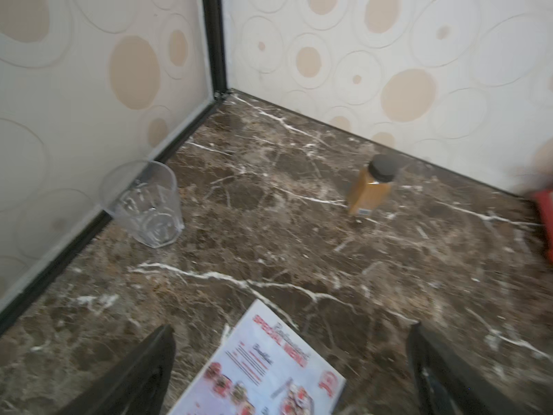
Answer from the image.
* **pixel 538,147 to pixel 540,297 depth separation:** 0.088 m
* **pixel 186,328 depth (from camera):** 0.290 m
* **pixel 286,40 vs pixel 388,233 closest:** pixel 388,233
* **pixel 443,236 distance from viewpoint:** 0.407 m
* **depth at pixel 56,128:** 0.318 m
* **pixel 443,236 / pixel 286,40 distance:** 0.481 m
